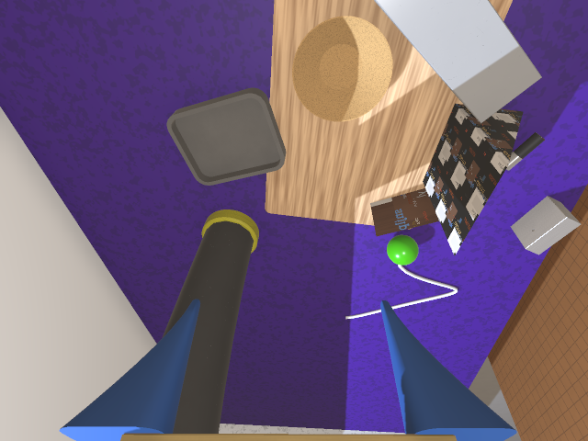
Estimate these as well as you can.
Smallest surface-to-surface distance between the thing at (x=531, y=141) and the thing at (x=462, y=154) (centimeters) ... 0.6
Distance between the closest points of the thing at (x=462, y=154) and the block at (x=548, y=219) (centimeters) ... 8.9
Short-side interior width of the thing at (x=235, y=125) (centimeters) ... 9.4
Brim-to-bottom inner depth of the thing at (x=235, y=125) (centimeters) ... 1.4
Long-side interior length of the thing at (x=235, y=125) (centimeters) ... 12.0
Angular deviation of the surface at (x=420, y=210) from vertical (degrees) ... 0
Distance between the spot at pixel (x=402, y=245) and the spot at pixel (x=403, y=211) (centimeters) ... 6.9
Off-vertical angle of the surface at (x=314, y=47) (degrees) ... 50
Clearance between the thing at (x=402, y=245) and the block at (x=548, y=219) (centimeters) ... 13.7
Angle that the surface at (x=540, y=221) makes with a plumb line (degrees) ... 0
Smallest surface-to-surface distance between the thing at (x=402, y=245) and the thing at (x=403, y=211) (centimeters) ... 1.6
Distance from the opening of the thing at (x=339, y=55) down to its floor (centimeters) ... 2.3
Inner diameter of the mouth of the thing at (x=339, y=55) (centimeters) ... 10.2
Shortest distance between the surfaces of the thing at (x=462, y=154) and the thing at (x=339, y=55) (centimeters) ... 8.9
